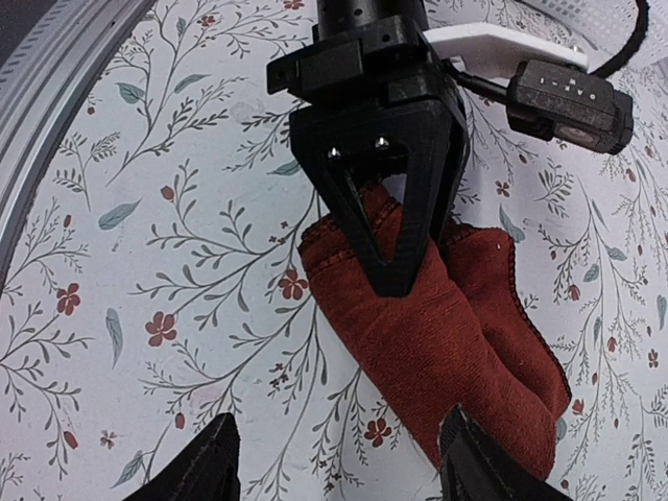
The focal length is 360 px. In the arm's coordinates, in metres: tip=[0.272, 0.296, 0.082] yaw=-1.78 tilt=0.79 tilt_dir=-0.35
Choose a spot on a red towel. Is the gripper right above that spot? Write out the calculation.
Red towel: at (421, 347)
Going straight down, the gripper lands at: (318, 404)
Gap right in the image ≈ 0.037 m
Gap up in the image ≈ 0.025 m
Image right, in the arm's axes = (cos(yaw), sin(yaw)) = (cos(-1.78), sin(-1.78)) = (-0.208, -0.978)
Image up, in the arm's axes = (-sin(yaw), cos(yaw)) = (0.978, -0.208)
Move = gap right × image right + gap up × image up = 0.037 × (-0.208, -0.978) + 0.025 × (0.978, -0.208) = (0.017, -0.041) m
Target = tip + move = (0.272, 0.296) + (0.017, -0.041) = (0.289, 0.255) m
Length of the move = √(0.017² + (-0.041)²) = 0.044 m
Lined up (within 0.02 m)? 0.044 ≥ 0.02, so no
